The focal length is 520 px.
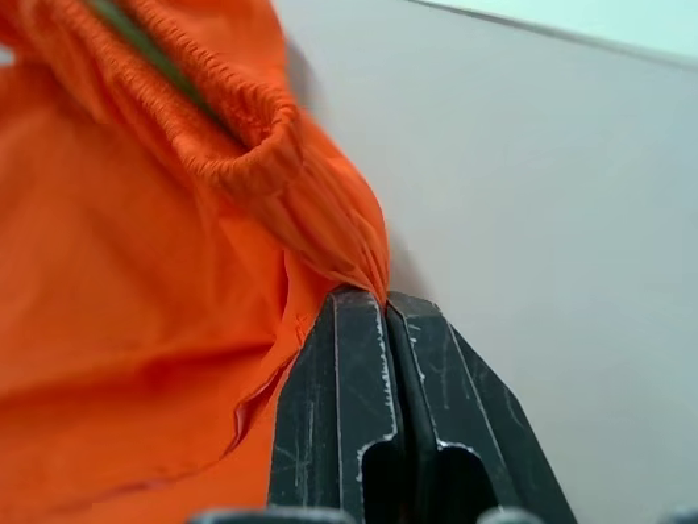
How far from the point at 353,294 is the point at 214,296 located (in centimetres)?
7.8

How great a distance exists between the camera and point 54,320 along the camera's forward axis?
161 millimetres

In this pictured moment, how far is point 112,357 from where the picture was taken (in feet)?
0.479

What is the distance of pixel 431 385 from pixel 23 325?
151 millimetres

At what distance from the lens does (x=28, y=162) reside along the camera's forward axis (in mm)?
200

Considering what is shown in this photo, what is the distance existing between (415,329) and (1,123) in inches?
8.52

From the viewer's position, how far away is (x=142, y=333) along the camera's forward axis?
0.489ft

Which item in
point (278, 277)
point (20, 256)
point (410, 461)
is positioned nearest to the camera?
point (410, 461)

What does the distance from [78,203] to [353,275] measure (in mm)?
146

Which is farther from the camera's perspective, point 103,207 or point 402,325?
point 103,207

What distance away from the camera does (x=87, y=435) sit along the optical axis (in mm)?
139

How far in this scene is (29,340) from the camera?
6.24 inches

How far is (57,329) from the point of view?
0.520 feet

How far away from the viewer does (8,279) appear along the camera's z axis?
0.175 meters

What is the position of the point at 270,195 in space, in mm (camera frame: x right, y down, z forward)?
(-12, -10, 76)

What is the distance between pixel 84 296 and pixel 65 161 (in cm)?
6.6

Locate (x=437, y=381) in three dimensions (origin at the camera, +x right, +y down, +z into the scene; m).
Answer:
(0.011, 0.015, 0.065)

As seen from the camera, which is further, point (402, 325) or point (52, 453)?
point (52, 453)

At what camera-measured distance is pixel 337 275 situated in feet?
0.279

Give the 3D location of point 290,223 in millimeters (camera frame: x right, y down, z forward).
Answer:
(-9, -6, 80)

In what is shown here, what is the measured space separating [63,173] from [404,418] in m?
0.184

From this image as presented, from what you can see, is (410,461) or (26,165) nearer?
(410,461)

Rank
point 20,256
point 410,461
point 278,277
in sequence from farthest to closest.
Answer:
point 20,256, point 278,277, point 410,461
